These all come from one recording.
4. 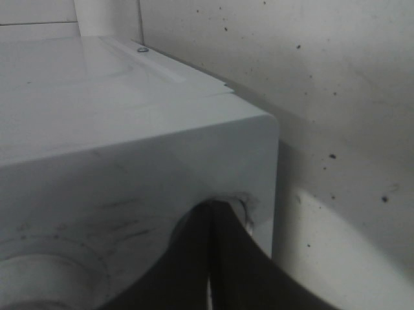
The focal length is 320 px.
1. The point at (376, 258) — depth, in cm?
11.6 cm
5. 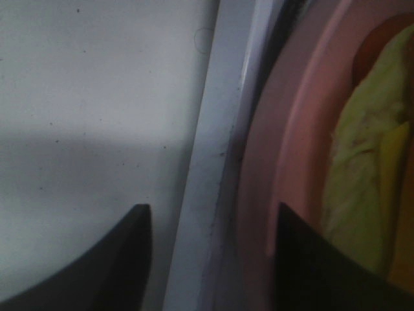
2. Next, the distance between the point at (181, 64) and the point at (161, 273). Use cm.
11.3 cm
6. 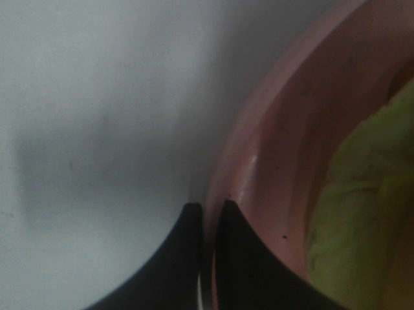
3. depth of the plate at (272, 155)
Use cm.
11.6 cm
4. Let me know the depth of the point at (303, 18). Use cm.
11.5 cm
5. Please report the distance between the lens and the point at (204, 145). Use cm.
12.4 cm
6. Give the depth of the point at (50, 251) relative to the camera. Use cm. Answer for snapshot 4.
9.3 cm
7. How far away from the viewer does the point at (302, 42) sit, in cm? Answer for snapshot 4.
13.4 cm
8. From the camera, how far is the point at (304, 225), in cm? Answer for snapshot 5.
9.8 cm
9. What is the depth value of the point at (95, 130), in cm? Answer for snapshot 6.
11.5 cm
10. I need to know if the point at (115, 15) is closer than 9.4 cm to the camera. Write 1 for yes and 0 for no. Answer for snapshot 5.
0
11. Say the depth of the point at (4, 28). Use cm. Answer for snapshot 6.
10.1 cm
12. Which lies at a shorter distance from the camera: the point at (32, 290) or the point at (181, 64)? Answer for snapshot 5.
the point at (32, 290)
